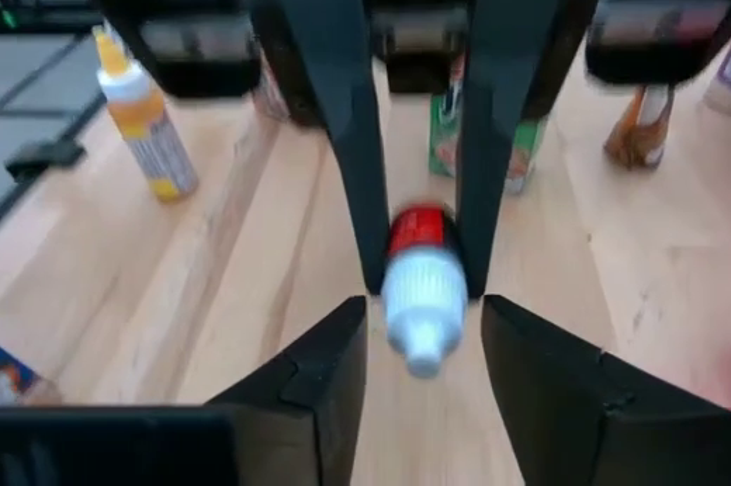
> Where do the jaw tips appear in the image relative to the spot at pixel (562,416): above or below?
Above.
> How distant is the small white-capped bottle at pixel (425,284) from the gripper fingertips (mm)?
21
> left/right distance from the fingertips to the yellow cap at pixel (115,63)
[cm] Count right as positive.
-17.3
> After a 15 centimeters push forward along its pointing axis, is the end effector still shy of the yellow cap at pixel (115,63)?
Yes.
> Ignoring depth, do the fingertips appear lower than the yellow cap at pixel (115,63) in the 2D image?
Yes.
